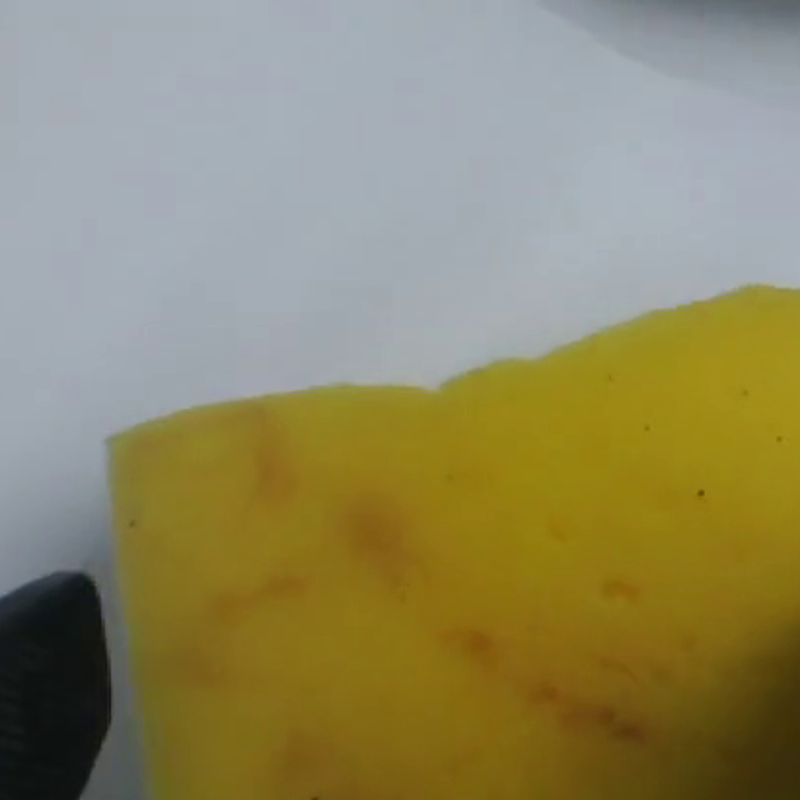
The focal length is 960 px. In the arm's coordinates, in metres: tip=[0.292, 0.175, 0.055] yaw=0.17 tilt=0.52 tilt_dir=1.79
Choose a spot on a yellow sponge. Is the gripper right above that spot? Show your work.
Yellow sponge: at (547, 582)
Where the gripper would land: (496, 693)
Error right in the picture ≈ 0.006 m
Error up in the picture ≈ 0.014 m
Picture right, in the arm's axes = (cos(yaw), sin(yaw)) = (cos(0.17), sin(0.17)) = (0.986, 0.169)
Picture up, in the arm's axes = (-sin(yaw), cos(yaw)) = (-0.169, 0.986)
Move = error right · picture right + error up · picture up = 0.006 · (0.986, 0.169) + 0.014 · (-0.169, 0.986) = (0.004, 0.015) m
Target = tip + move = (0.292, 0.175) + (0.004, 0.015) = (0.296, 0.190) m
Length of the move = √(0.004² + 0.015²) = 0.016 m
Lined up (within 0.02 m)? 0.016 < 0.02, so yes
